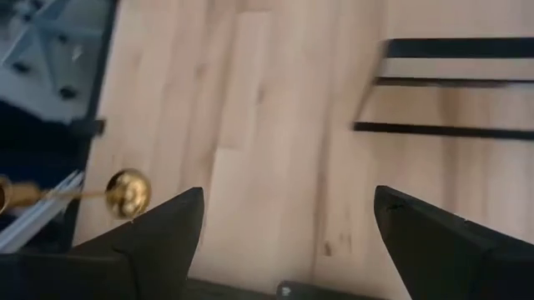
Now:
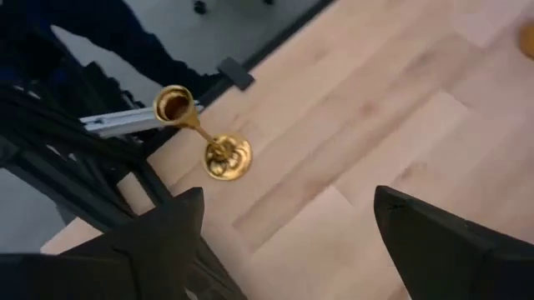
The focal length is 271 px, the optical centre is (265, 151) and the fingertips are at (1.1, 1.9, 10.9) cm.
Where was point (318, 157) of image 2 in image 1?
[193, 136]
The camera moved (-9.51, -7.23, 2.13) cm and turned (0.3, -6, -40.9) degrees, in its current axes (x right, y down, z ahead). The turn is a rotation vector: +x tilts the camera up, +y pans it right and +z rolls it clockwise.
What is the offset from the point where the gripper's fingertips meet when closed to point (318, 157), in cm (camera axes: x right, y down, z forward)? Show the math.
Same point in image 1: (193, 136)
Lens distortion: small
Without the rotation = (193, 136) rotated by (-0.3, 6, 40.9) degrees = (247, 105)
Disparity in x = 247 − 318 = -71 px
Pixels from centre = 247 − 265 = -18 px
Depth = (focal length × move right − pixels from centre × move ahead) / disparity = (271 × (-9.51) − (-18) × 2.13) / (-71) = (-2577.21 − (-38.34)) / (-71) = -2538.87 / (-71) = 35.8 cm
Right of the camera = (x − centre x) × depth / focal length = (318 − 265) × 35.8 / 271 = 7.0 cm
Down from the camera = (y − centre y) × depth / focal length = (157 − 151) × 35.8 / 271 = 0.8 cm
Offset = (right, down, depth) − fingertips = (7.0, 0.8, 35.8) − (1.1, 1.9, 10.9) = (5.9, -1.1, 24.9) cm
Would the fingertips close on that exact spot? no
